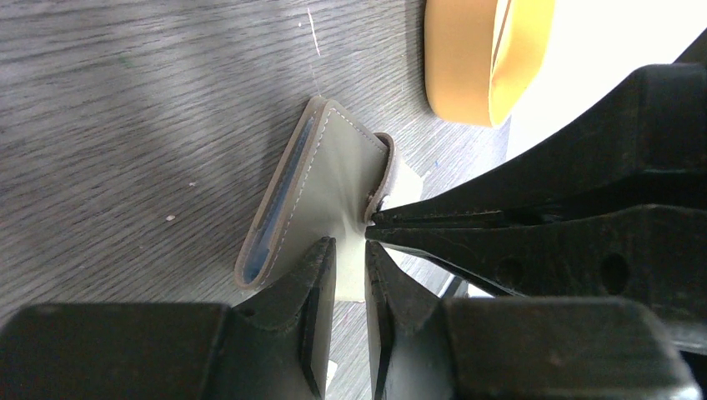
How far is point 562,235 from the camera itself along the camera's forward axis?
8.1 centimetres

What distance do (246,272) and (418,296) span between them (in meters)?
0.068

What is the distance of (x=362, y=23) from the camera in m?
0.161

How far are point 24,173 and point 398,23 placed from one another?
16.9 cm

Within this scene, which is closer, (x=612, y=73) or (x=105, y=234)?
(x=105, y=234)

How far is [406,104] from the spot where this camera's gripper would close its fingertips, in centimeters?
10.5

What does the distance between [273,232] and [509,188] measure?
7.7 centimetres

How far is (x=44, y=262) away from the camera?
8.2 centimetres

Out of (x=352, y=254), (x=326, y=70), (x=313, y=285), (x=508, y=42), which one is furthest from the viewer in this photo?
(x=508, y=42)

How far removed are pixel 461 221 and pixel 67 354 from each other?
10.8 cm

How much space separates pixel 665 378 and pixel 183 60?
0.113m

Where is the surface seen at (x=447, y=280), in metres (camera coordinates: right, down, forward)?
(0.101, 0.083, 0.385)

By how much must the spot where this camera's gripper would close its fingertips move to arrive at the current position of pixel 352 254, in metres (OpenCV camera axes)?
(0.002, 0.006, 0.018)

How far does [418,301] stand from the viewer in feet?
0.264

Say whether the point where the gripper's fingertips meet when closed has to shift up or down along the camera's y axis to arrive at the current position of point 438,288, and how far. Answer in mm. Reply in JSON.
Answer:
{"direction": "down", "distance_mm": 71}

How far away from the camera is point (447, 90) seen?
0.696 ft

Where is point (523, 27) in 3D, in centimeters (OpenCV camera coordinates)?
(15.4, -15.8, 32.4)

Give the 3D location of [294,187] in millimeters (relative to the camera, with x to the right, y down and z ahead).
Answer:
(-20, -5, 124)

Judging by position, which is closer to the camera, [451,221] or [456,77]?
[451,221]

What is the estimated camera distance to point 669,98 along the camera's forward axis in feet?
0.207

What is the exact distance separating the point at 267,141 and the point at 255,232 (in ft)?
0.110

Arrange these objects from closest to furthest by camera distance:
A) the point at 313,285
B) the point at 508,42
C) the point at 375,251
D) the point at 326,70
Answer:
the point at 313,285 → the point at 375,251 → the point at 326,70 → the point at 508,42

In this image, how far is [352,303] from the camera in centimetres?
21.5

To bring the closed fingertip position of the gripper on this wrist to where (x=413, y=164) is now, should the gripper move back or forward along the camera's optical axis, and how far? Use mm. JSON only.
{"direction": "forward", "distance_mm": 94}

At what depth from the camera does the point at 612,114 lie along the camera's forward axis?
0.237 feet

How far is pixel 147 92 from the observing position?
92mm

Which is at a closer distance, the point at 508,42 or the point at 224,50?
the point at 224,50
